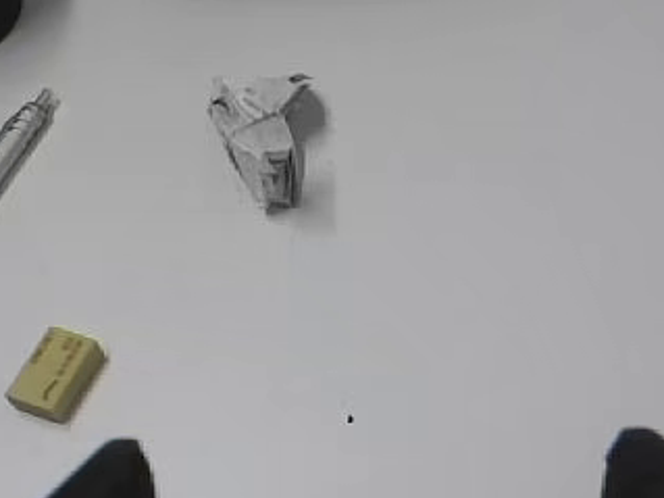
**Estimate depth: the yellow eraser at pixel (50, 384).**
Approx. 364 millimeters

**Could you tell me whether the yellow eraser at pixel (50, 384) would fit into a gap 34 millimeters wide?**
Yes

